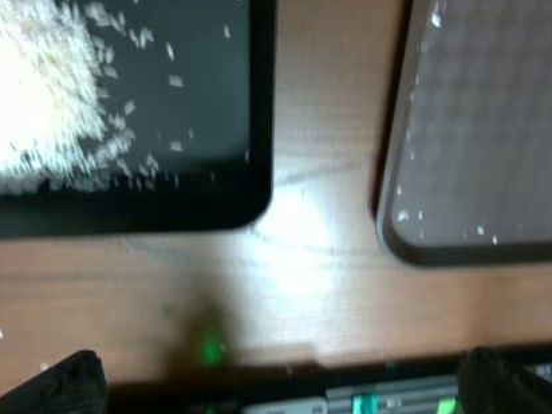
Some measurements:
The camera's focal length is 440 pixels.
(1) Is the black tray located at (x=220, y=197) positioned to the left or right of the gripper in this frame?
Solution: left
(2) What is the remaining forward travel for the fingers to reach the black tray located at (x=220, y=197) in mm?
Solution: 181
